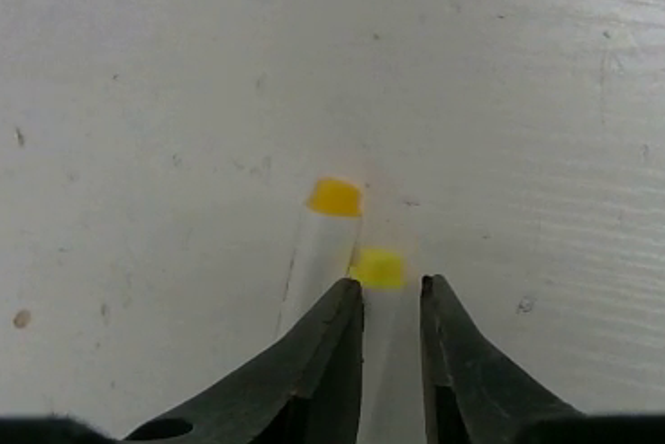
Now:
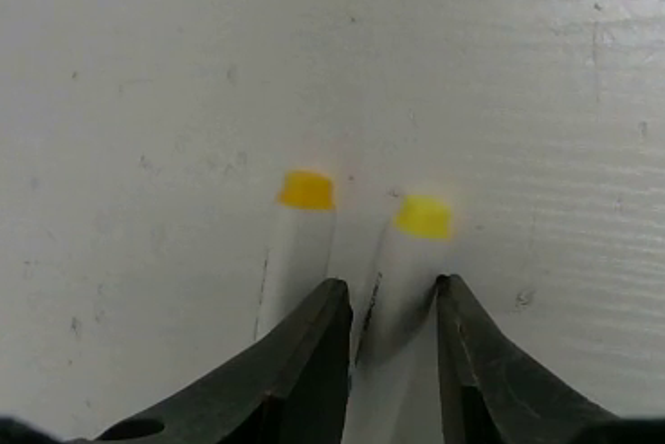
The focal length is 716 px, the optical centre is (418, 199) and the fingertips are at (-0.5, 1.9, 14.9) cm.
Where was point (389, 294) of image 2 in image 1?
[401, 297]
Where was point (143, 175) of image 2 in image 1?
[173, 174]
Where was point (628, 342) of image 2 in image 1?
[622, 352]
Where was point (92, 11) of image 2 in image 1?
[134, 18]
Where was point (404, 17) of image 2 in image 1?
[425, 36]
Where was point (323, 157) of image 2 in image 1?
[343, 165]
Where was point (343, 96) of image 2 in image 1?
[365, 108]
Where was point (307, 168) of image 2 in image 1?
[329, 175]
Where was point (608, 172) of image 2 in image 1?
[610, 190]
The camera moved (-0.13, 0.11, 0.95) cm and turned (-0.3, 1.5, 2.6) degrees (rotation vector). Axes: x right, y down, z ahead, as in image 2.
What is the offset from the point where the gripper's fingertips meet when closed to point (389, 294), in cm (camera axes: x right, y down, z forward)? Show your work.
Same point in image 1: (401, 297)
Lens distortion: small
With the camera's turn undone = (401, 297) rotated by (0.3, -1.5, -2.6) degrees = (387, 294)
Parallax in x = 387 - 389 = -2 px, too small to triangulate
Depth by eye ≈ 15.1 cm
Right of the camera = (x - centre x) × depth / focal length = (389 - 418) × 15.1 / 716 = -0.6 cm
Down from the camera = (y - centre y) × depth / focal length = (294 - 199) × 15.1 / 716 = 2.0 cm
From the fingertips = (right, down, depth) - fingertips = (-0.6, 2.0, 15.1) - (-0.5, 1.9, 14.9) = (-0.1, 0.1, 0.2) cm
If I closed now, would that point be between the fingertips? yes
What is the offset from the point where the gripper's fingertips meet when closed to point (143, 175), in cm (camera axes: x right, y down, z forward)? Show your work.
Same point in image 1: (173, 174)
Lens distortion: small
With the camera's turn undone = (173, 174) rotated by (0.3, -1.5, -2.6) degrees = (151, 182)
Parallax in x = 151 - 143 = 8 px, too small to triangulate
Depth by eye ≈ 15.9 cm
Right of the camera = (x - centre x) × depth / focal length = (143 - 418) × 15.9 / 716 = -6.1 cm
Down from the camera = (y - centre y) × depth / focal length = (175 - 199) × 15.9 / 716 = -0.5 cm
From the fingertips = (right, down, depth) - fingertips = (-6.1, -0.5, 15.9) - (-0.5, 1.9, 14.9) = (-5.6, -2.4, 1.0) cm
If I closed now, would that point be between the fingertips? no
